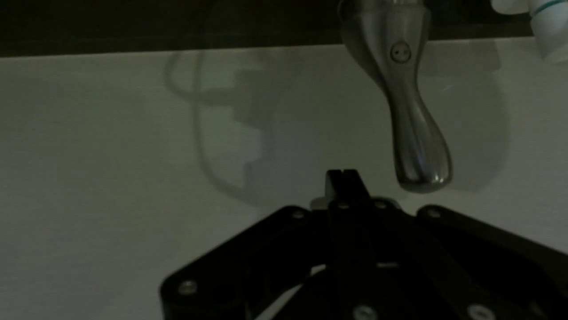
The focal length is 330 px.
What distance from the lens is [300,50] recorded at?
288 millimetres

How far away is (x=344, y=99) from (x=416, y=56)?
117 mm

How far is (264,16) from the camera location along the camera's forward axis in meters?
0.249

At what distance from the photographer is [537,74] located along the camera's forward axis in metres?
0.297

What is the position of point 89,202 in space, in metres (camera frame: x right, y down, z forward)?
(-0.158, 0.032, 0.262)

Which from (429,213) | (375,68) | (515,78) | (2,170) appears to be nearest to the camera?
(429,213)

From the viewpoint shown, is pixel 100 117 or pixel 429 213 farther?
pixel 100 117

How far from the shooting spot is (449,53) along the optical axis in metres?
0.296

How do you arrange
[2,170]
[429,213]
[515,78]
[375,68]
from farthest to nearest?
[515,78] → [2,170] → [375,68] → [429,213]

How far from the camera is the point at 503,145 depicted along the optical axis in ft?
0.937

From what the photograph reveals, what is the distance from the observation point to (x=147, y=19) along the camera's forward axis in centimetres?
24.6

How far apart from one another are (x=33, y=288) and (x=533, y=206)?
0.412m

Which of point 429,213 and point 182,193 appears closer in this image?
point 429,213

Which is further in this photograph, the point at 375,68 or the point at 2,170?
the point at 2,170

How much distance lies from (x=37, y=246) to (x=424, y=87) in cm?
34.6

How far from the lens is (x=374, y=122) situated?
0.924 ft

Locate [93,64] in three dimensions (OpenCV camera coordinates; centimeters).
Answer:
(-16.4, -8.3, 27.8)

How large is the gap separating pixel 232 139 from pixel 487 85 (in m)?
0.232

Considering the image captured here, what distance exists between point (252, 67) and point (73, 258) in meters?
0.211

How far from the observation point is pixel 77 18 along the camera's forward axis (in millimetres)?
243

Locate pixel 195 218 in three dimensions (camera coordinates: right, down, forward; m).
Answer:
(-0.073, 0.045, 0.263)

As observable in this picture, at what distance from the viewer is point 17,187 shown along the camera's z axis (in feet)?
0.862

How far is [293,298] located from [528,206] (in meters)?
0.282
